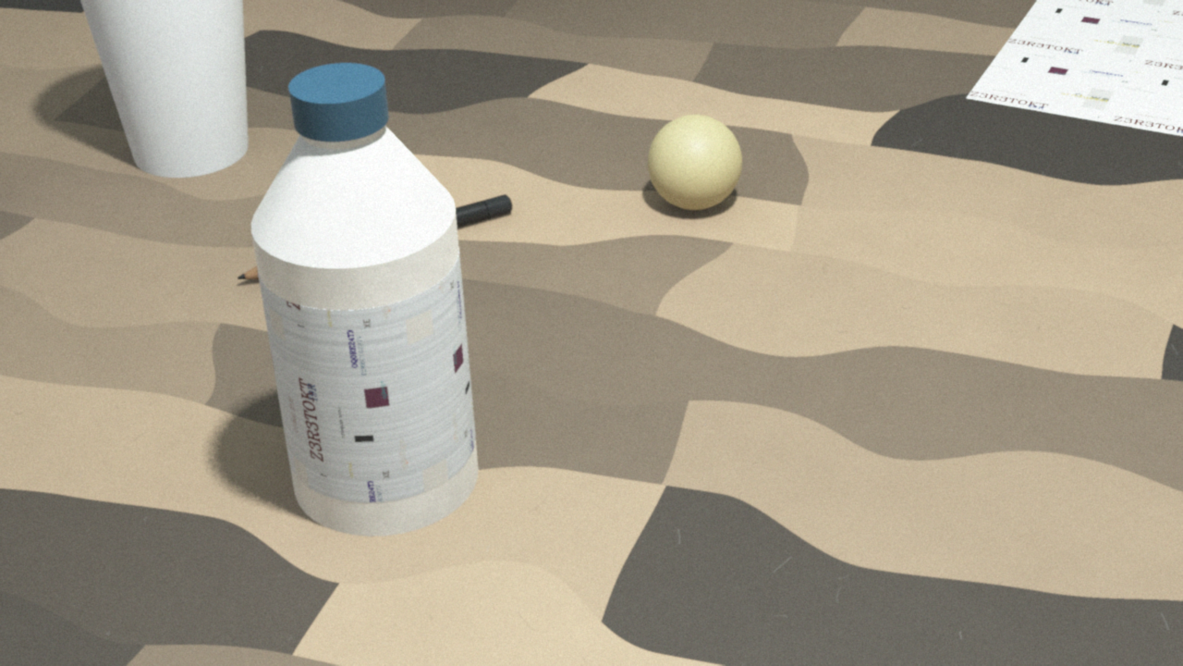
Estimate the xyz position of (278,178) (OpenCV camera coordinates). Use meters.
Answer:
(-0.100, -0.049, 0.536)

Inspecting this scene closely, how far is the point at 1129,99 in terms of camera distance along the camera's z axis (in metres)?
0.846

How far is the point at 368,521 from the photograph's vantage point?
577 millimetres

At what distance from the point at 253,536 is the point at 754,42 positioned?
1.510ft

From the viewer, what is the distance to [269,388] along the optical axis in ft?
2.157

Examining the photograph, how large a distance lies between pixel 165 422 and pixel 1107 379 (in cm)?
36.3

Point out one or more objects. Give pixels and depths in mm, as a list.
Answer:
- bottle (365,315): 531 mm

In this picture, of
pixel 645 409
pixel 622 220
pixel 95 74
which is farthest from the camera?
pixel 95 74

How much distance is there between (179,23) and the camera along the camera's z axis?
29.90 inches

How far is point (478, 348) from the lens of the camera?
677 mm

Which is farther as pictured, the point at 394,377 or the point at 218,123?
the point at 218,123

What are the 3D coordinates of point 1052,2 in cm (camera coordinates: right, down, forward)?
(26.3, -18.9, 95.4)

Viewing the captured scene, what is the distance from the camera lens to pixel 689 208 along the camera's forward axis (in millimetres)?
756

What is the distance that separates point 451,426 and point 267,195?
10.1cm

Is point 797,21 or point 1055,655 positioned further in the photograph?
point 797,21

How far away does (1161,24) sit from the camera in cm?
92.3

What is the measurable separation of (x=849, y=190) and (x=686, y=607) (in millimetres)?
293

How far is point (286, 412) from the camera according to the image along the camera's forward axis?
1.872ft
